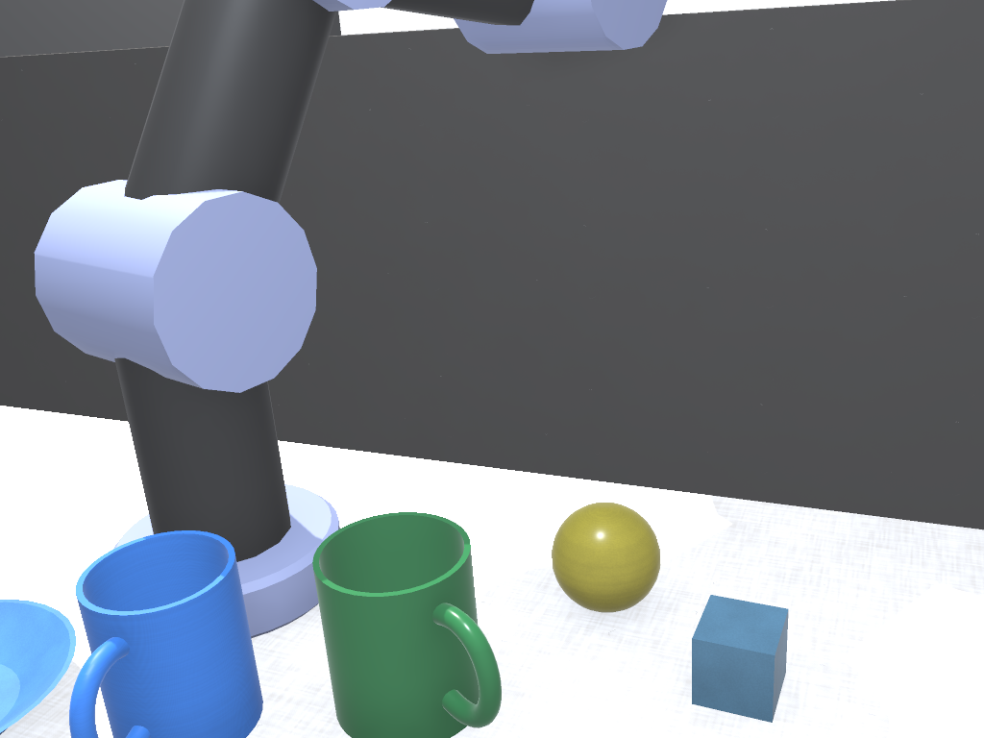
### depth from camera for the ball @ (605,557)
0.512 metres.

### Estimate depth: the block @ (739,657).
0.449 metres.

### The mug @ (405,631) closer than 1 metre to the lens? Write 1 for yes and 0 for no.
1

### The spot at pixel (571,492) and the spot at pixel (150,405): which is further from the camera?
The spot at pixel (571,492).

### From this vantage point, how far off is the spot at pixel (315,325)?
0.902 metres.

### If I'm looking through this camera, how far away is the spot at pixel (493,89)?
0.755 metres.

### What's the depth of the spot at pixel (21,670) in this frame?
0.523 metres.

